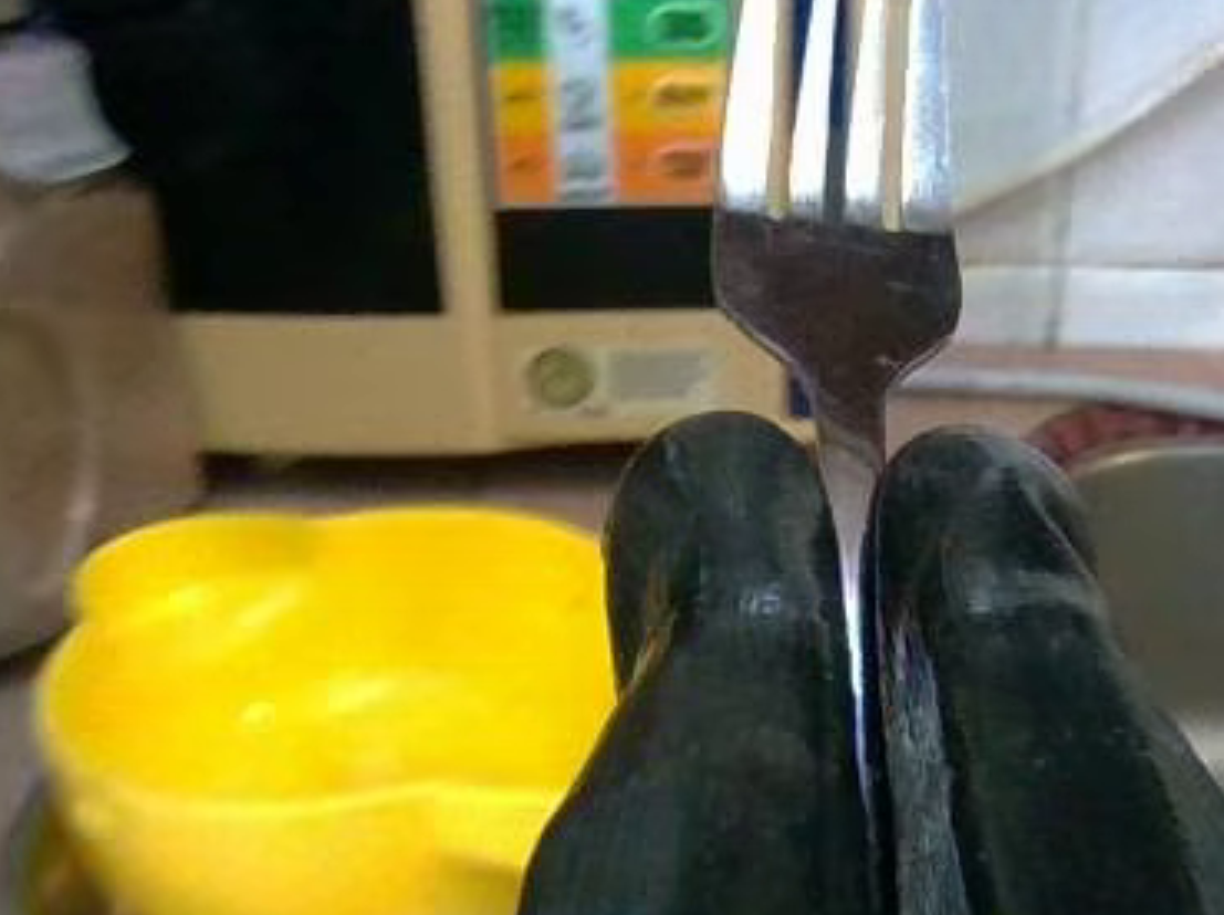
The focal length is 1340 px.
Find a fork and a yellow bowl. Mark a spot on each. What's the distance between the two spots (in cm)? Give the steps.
Fork: pixel (837, 266), depth ≈ 12.3 cm
Yellow bowl: pixel (323, 724), depth ≈ 27.6 cm
Offset in the image plane ≈ 12.2 cm
Depth offset = 27.6 - 12.3 = 15.3 cm
Distance = √(offset in the image plane² + depth offset²) = √(12.2² + 15.3²) = 19.6 cm
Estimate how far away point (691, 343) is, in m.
0.399
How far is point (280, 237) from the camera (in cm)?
37.9
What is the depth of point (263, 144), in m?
0.370
